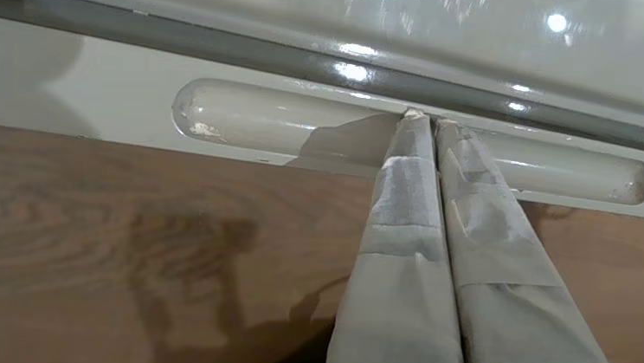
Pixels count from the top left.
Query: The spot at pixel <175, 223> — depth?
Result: Estimated at 75.2 cm.
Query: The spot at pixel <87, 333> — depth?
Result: Estimated at 77.9 cm.
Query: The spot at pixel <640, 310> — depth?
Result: Estimated at 102.4 cm.
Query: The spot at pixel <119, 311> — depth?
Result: Estimated at 77.9 cm.
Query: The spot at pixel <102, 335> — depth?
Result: Estimated at 78.5 cm.
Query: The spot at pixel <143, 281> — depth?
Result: Estimated at 77.1 cm.
